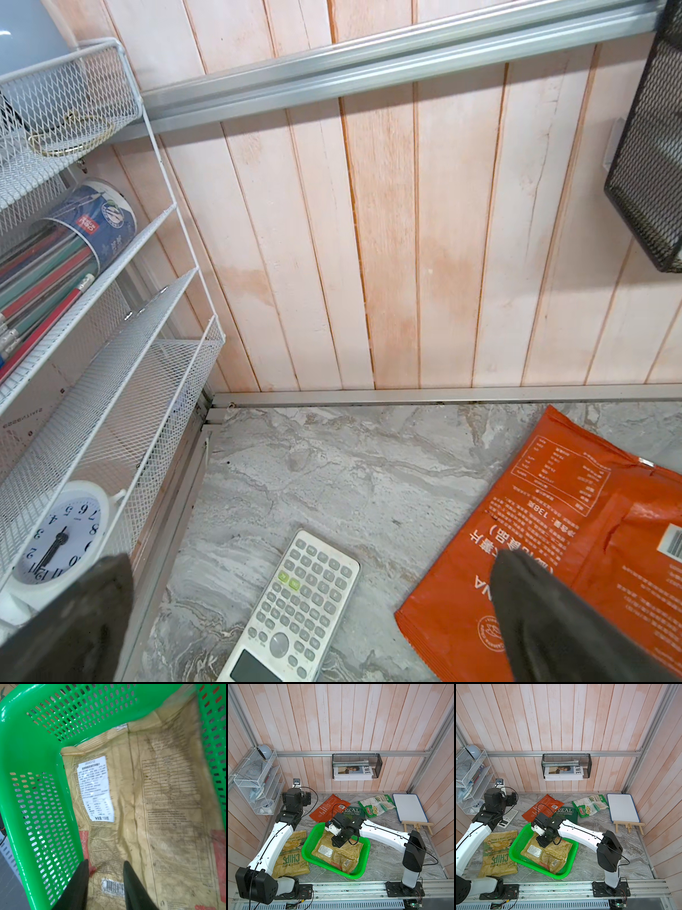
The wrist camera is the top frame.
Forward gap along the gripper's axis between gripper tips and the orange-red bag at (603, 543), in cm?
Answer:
17.2 cm
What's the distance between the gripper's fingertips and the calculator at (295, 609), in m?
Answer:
0.324 m
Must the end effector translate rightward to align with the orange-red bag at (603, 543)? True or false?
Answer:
true
